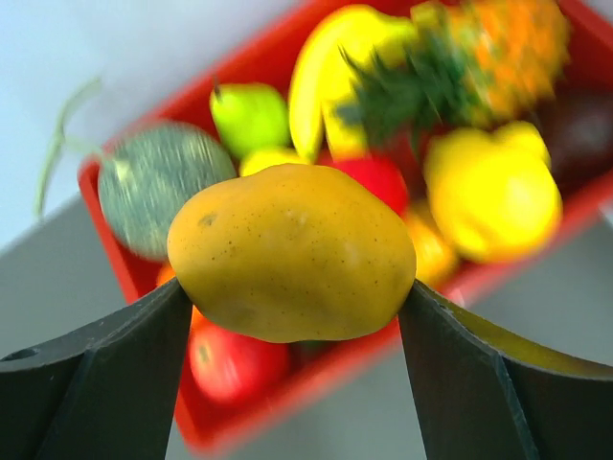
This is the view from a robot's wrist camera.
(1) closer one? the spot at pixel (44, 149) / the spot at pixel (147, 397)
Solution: The spot at pixel (147, 397)
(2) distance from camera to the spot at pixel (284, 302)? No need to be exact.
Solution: 112 mm
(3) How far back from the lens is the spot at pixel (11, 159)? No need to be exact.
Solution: 365 mm
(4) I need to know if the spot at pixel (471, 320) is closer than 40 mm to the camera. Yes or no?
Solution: No
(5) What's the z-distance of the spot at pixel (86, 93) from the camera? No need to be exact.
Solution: 349 mm
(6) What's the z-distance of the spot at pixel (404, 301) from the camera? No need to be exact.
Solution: 128 mm
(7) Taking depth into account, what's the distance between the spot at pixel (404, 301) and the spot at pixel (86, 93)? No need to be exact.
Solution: 361 mm
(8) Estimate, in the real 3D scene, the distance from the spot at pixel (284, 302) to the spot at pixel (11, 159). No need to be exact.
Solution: 393 mm
